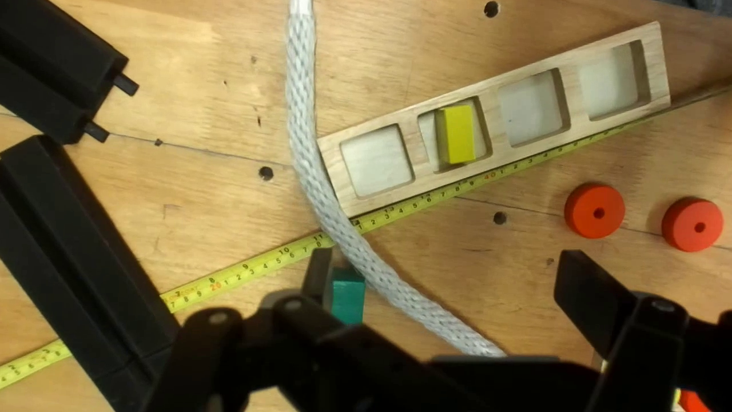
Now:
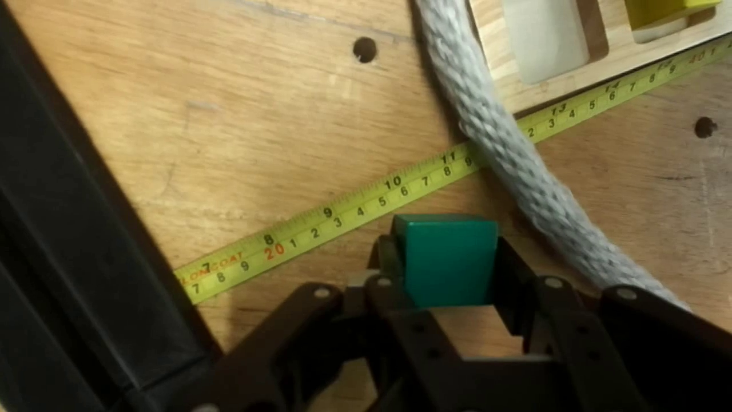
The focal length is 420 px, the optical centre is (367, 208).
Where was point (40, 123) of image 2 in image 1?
[86, 226]
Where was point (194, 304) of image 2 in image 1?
[172, 313]
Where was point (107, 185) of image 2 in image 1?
[122, 253]
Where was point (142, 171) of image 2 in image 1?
[141, 241]
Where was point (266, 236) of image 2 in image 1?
[210, 278]
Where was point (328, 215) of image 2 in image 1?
[246, 268]
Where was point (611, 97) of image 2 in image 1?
[428, 200]
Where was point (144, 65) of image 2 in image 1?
[140, 185]
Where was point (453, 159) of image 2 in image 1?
[321, 237]
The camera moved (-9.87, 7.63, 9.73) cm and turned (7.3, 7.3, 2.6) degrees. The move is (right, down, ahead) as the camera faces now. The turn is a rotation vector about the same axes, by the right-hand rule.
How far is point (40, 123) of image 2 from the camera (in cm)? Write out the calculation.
Same point in image 1: (86, 226)
Lens distortion: small
With the camera's turn undone = (86, 226) rotated by (-7.3, -7.3, -2.6) degrees = (-2, 301)
Parallax in y = 301 − 123 = 178 px
Pixels from centre = 301 − 208 = 93 px
Depth = (focal length × move down − pixels from centre × move ahead) ÷ parallax = (420 × 7.63 − 93 × 9.73) ÷ 178 = (3204.6 − 904.89) ÷ 178 = 2299.71 ÷ 178 = 12.9 cm
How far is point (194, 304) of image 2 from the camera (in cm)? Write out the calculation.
Same point in image 1: (172, 313)
Lens distortion: small
With the camera's turn undone = (172, 313) rotated by (-7.3, -7.3, -2.6) degrees = (99, 394)
Parallax in x = 99 − 194 = -95 px
Pixels from centre = 99 − 367 = -268 px
Depth = (focal length × move right − pixels from centre × move ahead) ÷ parallax = (420 × (-9.87) − (-268) × 9.73) ÷ (-95) = (-4145.4 − (-2607.64)) ÷ (-95) = -1537.76 ÷ (-95) = 16.2 cm
